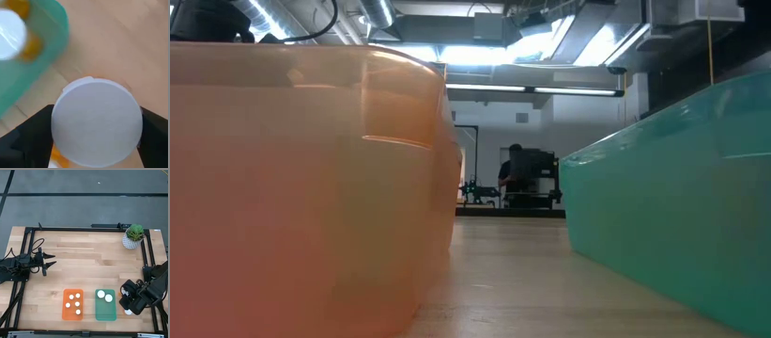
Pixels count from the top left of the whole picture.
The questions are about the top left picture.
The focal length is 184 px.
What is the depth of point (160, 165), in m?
0.073
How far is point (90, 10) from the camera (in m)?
0.221
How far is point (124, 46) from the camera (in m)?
0.217
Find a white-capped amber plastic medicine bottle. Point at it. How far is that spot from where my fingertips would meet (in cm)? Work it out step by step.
Where the fingertips would meet: pixel (95, 110), depth ≈ 10.9 cm
White-capped amber plastic medicine bottle: pixel (96, 121), depth ≈ 8.6 cm
Ahead = object depth − fingertip depth = 8.6 − 10.9 = -2.3 cm
Right of the fingertips ≈ -0.2 cm
Down from the fingertips ≈ 0.1 cm
Total distance = √(ahead² + right² + down²) = √((-2.3)² + (-0.2)² + 0.1²) = 2.3 cm
